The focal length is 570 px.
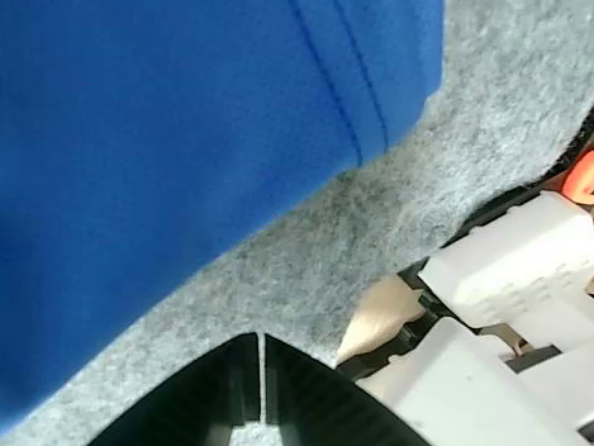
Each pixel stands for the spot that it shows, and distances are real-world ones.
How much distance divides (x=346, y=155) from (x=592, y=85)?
0.09m

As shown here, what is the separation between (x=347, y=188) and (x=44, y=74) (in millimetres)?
73

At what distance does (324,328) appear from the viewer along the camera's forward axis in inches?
6.60

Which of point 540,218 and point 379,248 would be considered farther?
point 540,218

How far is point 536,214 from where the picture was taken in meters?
0.18

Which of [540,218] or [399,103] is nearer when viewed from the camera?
[399,103]

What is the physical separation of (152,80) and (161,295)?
0.148 feet

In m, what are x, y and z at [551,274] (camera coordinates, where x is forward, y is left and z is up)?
(0.193, -0.085, -0.017)

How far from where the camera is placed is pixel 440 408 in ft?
0.49

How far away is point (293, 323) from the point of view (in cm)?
15.8

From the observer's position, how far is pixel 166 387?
0.11 m

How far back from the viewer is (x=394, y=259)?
0.541 ft

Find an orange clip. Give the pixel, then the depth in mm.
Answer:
(593, 174), 192 mm

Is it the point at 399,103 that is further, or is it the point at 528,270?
the point at 528,270

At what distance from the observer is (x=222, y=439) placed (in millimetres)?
108

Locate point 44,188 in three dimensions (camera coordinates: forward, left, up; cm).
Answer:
(9.2, 4.0, 0.6)

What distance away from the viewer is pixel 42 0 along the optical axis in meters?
0.08
